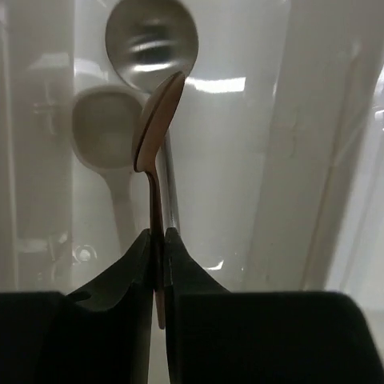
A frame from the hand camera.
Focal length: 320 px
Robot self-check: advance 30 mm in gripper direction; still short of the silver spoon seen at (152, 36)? Yes
